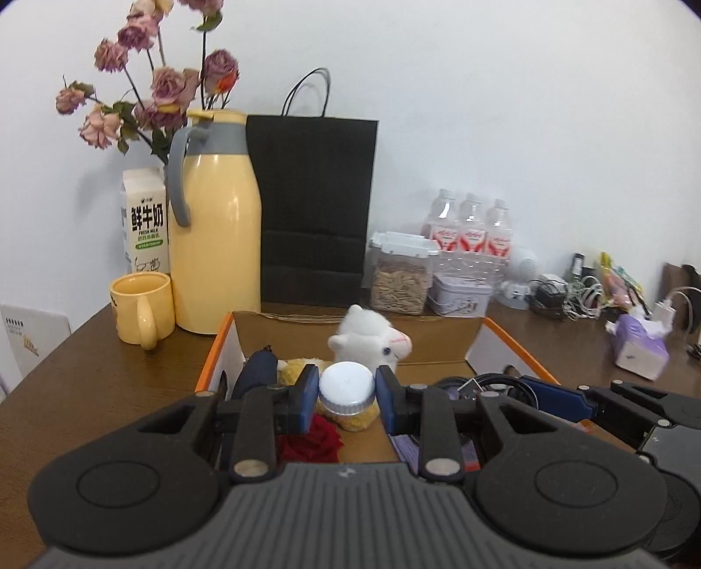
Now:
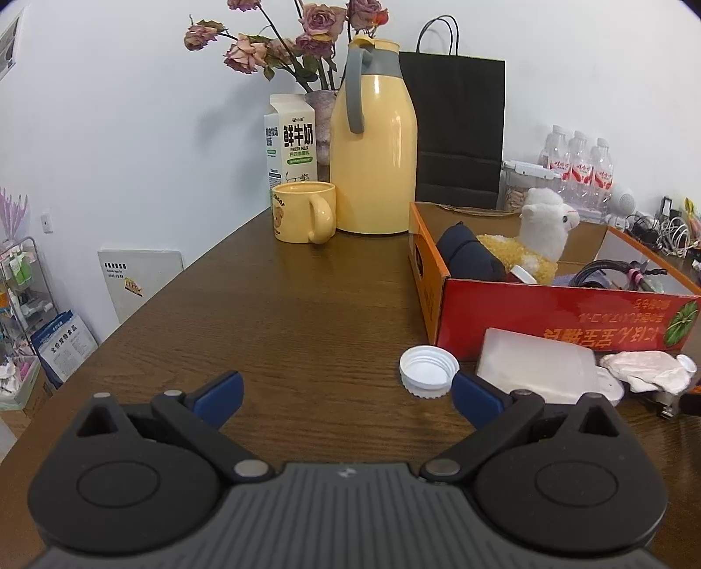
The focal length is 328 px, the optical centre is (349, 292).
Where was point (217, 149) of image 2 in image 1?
[93, 216]
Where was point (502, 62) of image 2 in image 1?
[374, 123]
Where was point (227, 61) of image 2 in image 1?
[81, 136]
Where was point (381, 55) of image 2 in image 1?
[221, 130]
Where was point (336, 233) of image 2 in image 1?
[174, 332]
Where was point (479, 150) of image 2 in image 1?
[342, 227]
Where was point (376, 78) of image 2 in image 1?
[212, 157]
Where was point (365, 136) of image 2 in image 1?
[195, 228]
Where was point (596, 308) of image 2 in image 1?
hidden
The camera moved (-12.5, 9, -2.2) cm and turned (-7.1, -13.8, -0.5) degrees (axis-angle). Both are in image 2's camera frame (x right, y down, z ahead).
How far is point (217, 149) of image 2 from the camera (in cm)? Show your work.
Match in image 1: (93, 216)
Lens distortion: too large to triangulate
Depth ≈ 71.8 cm
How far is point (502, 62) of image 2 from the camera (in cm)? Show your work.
Match in image 1: (374, 123)
Lens distortion: too large to triangulate
Depth ≈ 43.2 cm
